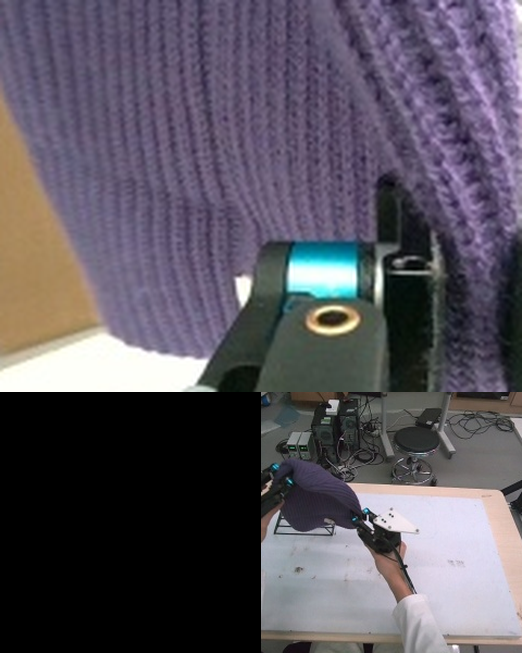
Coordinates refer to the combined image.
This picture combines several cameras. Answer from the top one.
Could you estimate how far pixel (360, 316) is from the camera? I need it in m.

Roughly 0.070m.

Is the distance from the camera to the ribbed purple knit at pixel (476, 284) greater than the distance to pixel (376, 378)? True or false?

True.

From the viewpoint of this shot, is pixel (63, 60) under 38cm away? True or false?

True.

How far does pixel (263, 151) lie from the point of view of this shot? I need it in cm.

Roughly 13.6cm.

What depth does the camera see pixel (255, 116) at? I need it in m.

Roughly 0.130m.

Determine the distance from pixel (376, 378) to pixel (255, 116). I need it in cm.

Roughly 7.8cm.

